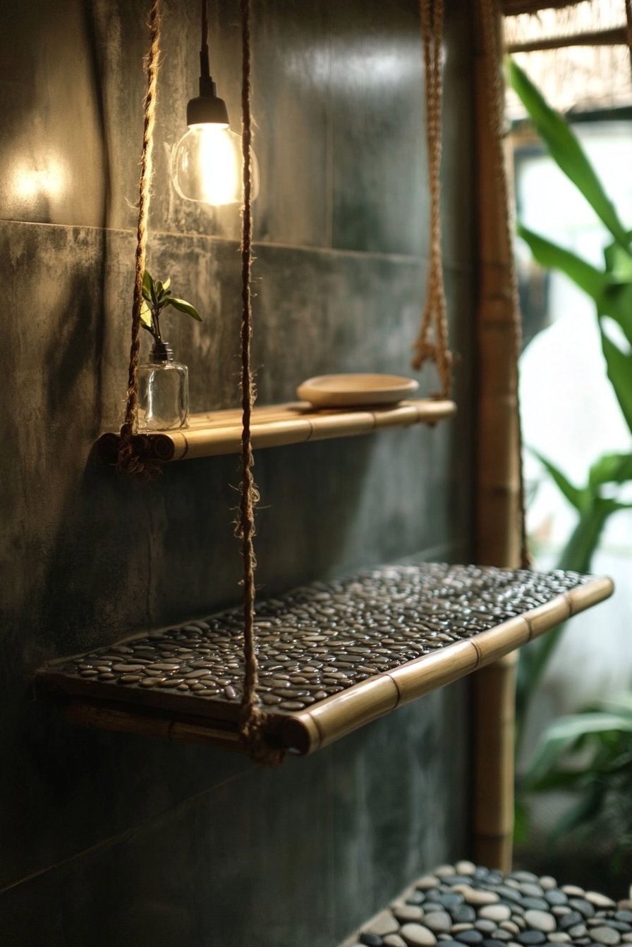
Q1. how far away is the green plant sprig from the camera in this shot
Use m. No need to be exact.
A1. ~1.8m

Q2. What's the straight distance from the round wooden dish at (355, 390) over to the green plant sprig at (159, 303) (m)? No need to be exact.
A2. ~0.4m

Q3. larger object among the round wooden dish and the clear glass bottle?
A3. The round wooden dish

